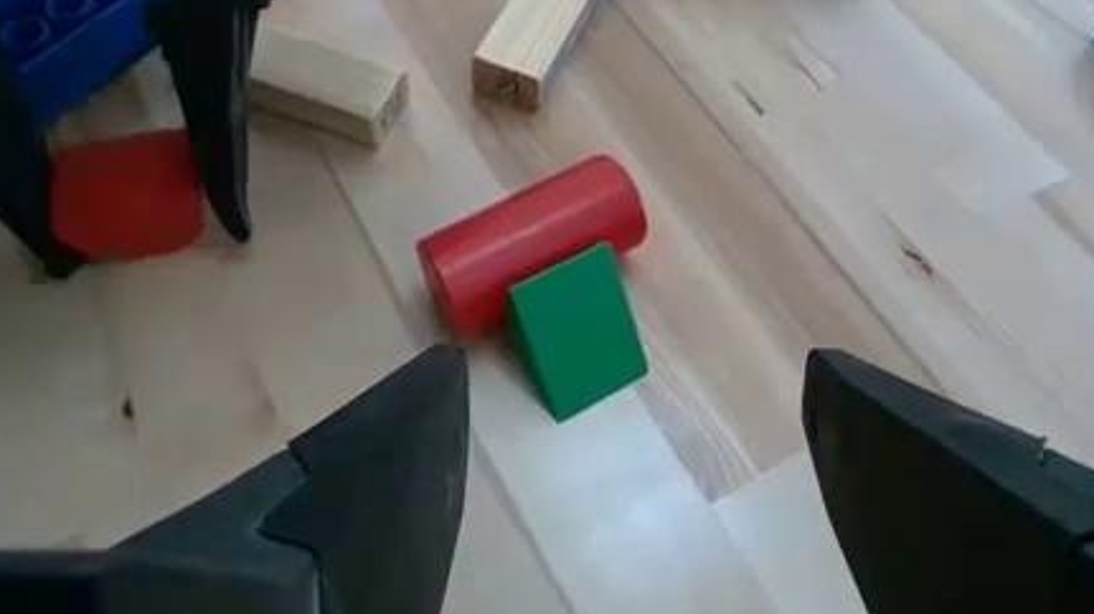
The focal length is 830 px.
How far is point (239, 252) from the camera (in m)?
0.243
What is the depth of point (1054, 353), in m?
0.246
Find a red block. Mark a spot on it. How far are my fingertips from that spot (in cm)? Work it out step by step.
Where the fingertips would meet: at (654, 378), depth ≈ 10.9 cm
Red block: at (125, 194), depth ≈ 22.6 cm
Ahead = object depth - fingertip depth = 22.6 - 10.9 = 11.7 cm
Right of the fingertips ≈ -13.4 cm
Down from the fingertips ≈ -3.1 cm
Distance = √(ahead² + right² + down²) = √(11.7² + (-13.4)² + (-3.1)²) = 18.1 cm
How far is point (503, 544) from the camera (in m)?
0.206
